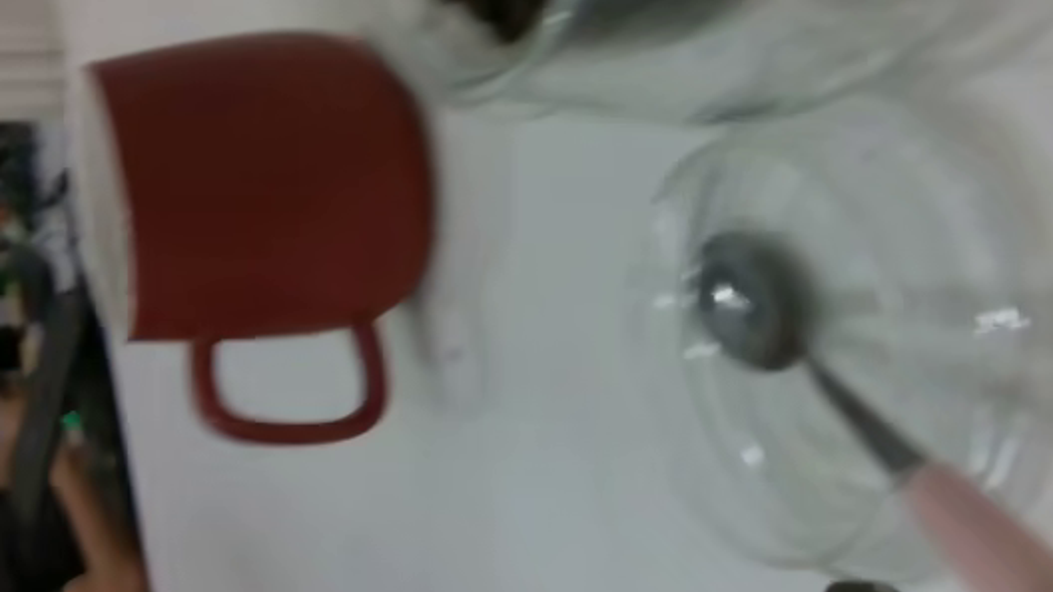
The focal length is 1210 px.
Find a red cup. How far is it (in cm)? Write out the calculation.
Position in the image: (260, 178)
Edge pixels: (255, 36), (255, 441)
Span in the image = 441 − 36 = 405 px
Physical span ≈ 11.8 cm
Distance = focal length × physical span ÷ span in the image = 1210 × 11.8 ÷ 405 = 35.3 cm
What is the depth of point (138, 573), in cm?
188.2
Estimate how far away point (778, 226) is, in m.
0.23
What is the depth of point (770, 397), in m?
0.24
